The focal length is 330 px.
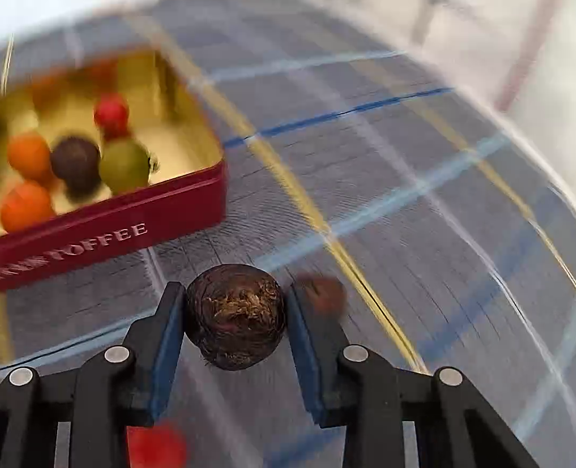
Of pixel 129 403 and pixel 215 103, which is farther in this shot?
pixel 215 103

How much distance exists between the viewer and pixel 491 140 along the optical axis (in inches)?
13.48

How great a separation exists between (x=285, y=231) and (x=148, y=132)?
14.5cm

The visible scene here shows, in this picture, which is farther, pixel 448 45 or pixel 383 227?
pixel 448 45

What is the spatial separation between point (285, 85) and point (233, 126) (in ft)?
0.31

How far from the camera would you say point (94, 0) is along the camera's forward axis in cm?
109.8

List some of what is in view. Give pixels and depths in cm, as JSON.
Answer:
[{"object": "dark wrinkled brown fruit", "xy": [235, 316], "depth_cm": 9.9}]

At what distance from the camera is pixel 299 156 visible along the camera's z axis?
0.26 meters

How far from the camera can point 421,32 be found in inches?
35.73

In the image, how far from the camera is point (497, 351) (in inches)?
7.44

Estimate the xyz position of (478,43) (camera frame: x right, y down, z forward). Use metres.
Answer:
(0.543, -0.489, 0.672)

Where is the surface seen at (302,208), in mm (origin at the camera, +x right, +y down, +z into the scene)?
(10, -17, 229)

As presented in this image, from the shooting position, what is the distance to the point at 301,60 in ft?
1.19

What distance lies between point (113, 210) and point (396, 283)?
17.5 cm

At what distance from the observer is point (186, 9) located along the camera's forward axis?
0.44 m

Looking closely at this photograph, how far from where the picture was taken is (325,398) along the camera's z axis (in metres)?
0.07

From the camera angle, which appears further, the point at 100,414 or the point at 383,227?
the point at 383,227
